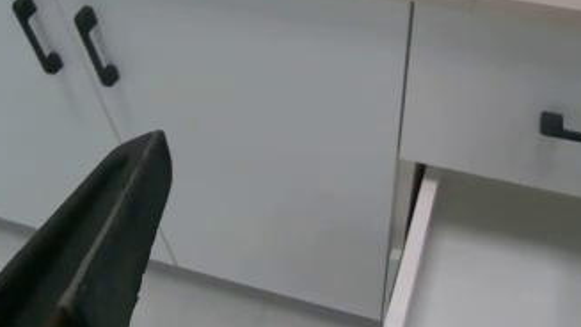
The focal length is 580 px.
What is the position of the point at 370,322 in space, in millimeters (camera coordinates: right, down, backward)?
(153, 305, -1104)

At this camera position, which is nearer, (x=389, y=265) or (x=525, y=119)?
(x=525, y=119)

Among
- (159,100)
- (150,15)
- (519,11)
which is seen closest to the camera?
(519,11)

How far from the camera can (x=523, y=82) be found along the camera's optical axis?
1.714 ft

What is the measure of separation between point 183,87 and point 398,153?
26.1cm

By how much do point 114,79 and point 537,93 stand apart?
0.470 metres

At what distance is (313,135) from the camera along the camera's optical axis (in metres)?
0.681

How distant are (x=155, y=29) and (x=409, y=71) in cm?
27.2

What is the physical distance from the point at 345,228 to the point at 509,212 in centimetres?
23.7

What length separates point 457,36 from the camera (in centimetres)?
51.0

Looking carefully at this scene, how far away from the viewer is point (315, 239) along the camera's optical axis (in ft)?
2.806

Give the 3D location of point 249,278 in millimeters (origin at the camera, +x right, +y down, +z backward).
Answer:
(-71, 199, -1023)

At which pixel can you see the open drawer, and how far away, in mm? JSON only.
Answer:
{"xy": [544, 311], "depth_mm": 711}

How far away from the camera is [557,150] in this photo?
1.872ft

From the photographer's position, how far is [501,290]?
733 millimetres

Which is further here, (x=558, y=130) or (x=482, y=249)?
(x=482, y=249)

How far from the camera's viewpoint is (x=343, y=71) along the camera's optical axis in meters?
0.588

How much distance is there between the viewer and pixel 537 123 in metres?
0.553
